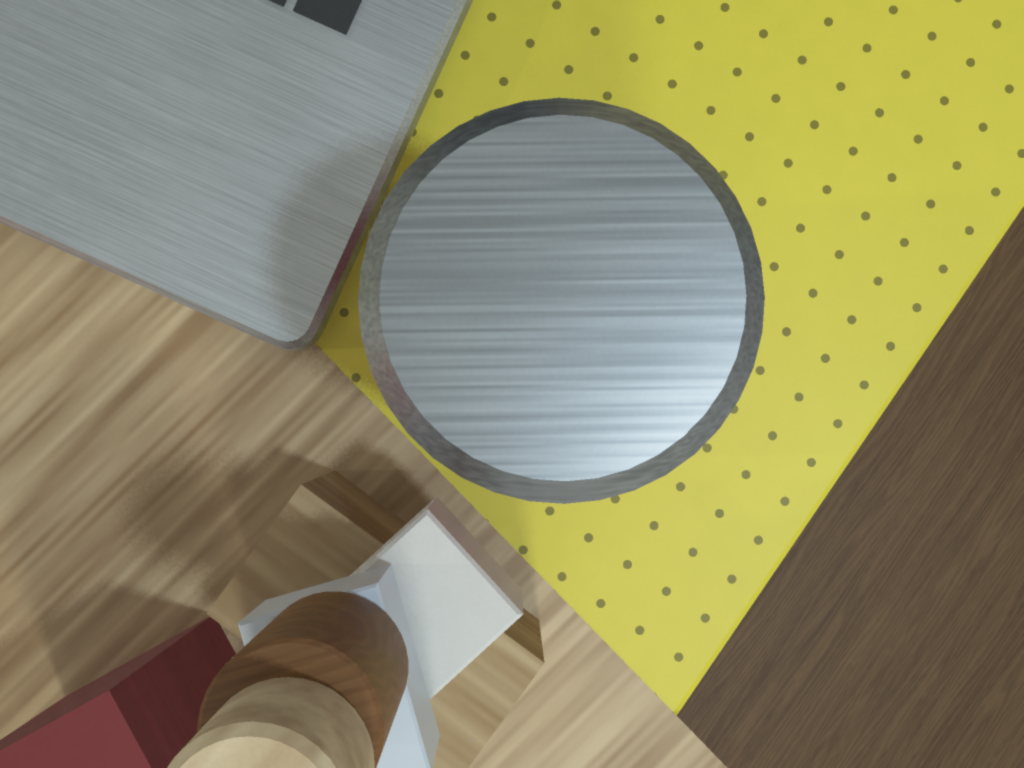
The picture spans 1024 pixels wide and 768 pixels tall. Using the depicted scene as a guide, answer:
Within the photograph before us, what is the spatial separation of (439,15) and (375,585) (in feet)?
0.53

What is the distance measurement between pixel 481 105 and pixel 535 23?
2.9 cm

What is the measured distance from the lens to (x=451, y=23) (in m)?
0.26

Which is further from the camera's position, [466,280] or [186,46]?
[186,46]

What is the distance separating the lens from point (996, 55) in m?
0.27

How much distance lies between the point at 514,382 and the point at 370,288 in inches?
1.09

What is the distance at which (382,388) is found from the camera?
15.1cm

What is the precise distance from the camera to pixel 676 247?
14.8 cm

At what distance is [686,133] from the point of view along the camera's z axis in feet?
0.89

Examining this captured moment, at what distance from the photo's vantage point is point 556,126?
14.8cm

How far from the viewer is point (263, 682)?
0.455 ft

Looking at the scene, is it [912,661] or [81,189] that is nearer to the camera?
[81,189]

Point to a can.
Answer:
(561, 300)

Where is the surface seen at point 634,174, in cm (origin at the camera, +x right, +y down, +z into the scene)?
(1.9, -3.3, 14.8)

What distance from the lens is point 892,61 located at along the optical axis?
271mm

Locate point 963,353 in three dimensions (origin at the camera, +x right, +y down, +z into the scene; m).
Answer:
(0.466, -0.031, 0.964)

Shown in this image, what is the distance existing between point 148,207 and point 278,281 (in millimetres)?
41
